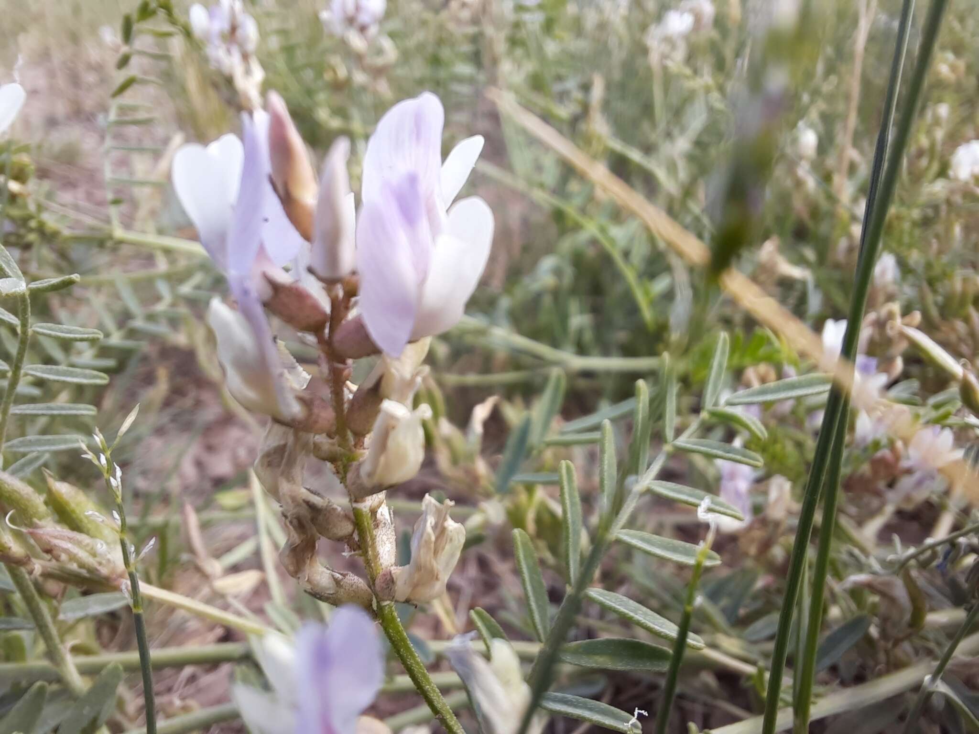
In camera coordinates, the flower bud @ (290, 167) has a depth of 5.6 cm.
Out of the narrow green leaflet @ (571, 521) and the pale lilac flower @ (243, 259), closest to the camera is the pale lilac flower.
Of the wilted flower cluster @ (344, 320) and pixel (859, 479), the one in front from the camera's view is the wilted flower cluster @ (344, 320).
The vector from the blurred purple flower @ (417, 227) to the wilted flower cluster @ (344, 320) has a length of 0.8 cm.
Relative to the camera, pixel (869, 469) is deeper than pixel (369, 320) by 4.8 cm.
The flower petal with purple veins @ (386, 276) has a depth from the camera of 5.6 cm.
